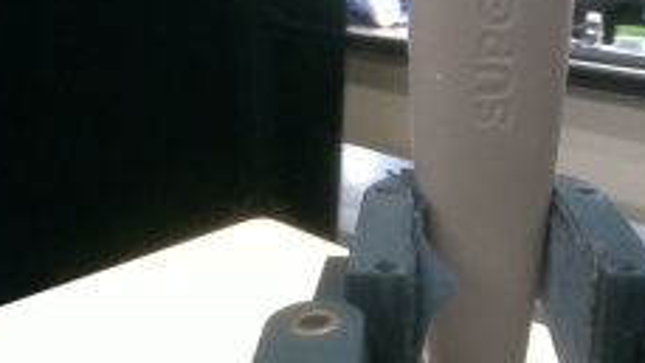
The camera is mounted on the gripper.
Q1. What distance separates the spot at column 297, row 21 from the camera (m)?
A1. 1.607 metres.

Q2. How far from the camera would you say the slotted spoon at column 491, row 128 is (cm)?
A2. 8.8 centimetres.

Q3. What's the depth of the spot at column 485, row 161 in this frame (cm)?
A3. 9.0 centimetres.

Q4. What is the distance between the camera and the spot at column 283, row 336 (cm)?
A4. 6.9 centimetres.

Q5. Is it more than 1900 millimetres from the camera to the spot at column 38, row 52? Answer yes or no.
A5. No.

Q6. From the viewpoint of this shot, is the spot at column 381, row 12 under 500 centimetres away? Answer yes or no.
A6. Yes.

